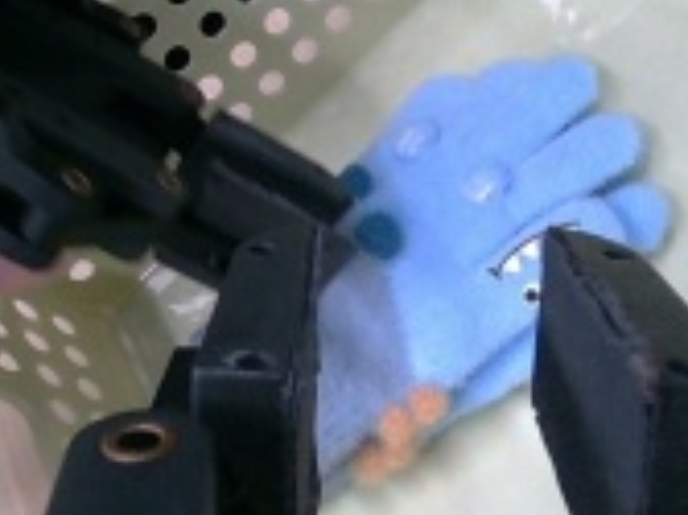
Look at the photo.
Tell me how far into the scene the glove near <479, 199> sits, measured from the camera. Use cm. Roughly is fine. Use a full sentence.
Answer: The distance between the lens and the glove near <479, 199> is 23 cm.
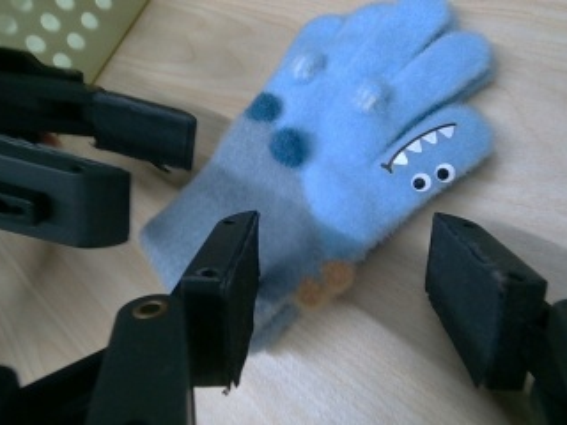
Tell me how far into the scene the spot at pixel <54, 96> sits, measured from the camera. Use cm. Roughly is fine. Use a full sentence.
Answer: The distance between the lens and the spot at pixel <54, 96> is 15 cm.
